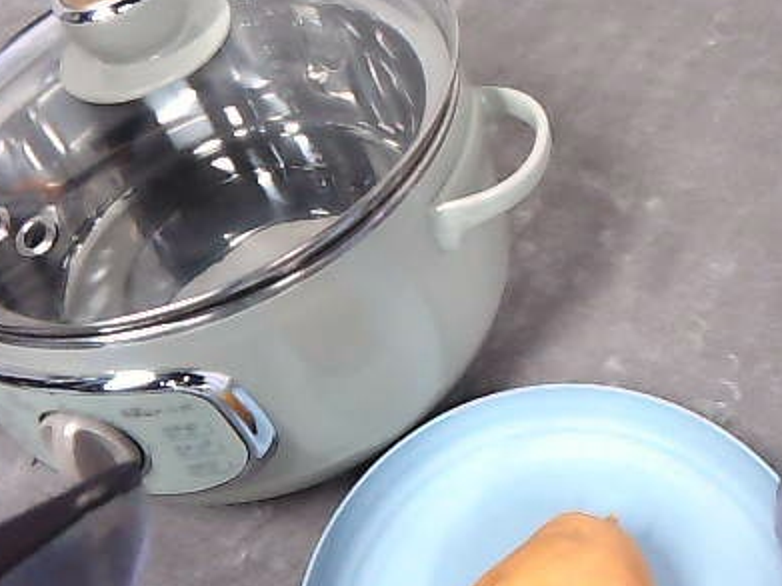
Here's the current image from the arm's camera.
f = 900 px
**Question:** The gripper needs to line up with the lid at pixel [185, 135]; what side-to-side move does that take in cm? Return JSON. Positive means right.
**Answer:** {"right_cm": -14.0}

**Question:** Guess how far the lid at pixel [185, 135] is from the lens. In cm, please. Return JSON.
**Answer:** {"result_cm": 45.3}

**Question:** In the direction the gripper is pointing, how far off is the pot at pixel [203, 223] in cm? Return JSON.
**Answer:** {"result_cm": 34.0}

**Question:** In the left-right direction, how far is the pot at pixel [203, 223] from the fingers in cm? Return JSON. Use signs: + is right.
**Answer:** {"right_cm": -13.6}

